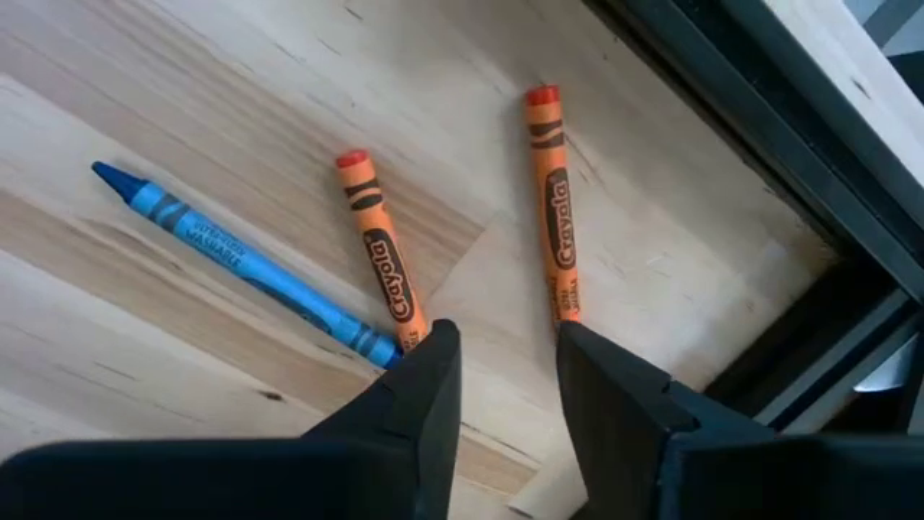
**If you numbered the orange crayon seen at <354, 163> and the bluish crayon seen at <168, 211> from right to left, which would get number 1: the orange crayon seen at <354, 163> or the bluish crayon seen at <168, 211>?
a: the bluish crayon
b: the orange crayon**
b: the orange crayon

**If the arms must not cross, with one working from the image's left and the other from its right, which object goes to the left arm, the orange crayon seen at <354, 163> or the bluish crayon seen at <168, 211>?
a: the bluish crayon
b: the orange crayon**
a: the bluish crayon

